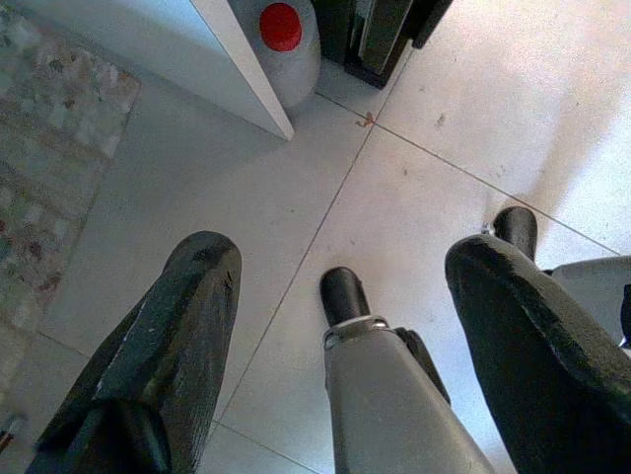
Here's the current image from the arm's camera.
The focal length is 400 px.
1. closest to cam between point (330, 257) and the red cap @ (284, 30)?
It's the red cap @ (284, 30).
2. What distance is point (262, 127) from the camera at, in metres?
Around 0.602 m.
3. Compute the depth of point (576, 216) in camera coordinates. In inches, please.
Close to 24.7 in.
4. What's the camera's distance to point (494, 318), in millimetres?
The camera is 81 mm from point (494, 318).
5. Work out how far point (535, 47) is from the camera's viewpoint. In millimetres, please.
I'd estimate 602 mm.
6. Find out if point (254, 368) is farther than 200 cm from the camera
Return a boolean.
false
